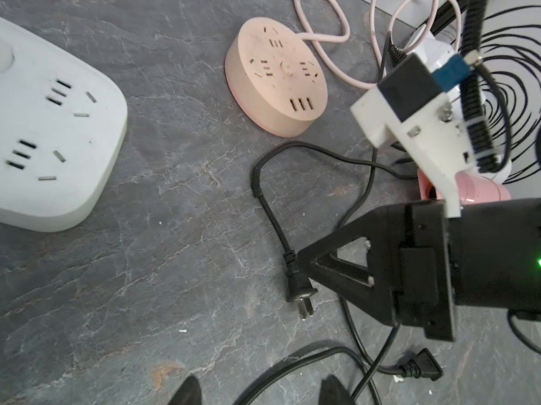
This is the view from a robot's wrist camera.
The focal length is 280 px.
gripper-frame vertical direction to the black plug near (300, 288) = Down
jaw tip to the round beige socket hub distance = 24.8cm
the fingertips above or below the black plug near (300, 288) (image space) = Below
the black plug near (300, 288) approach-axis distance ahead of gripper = 12.4cm
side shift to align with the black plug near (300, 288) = Right 3.1cm
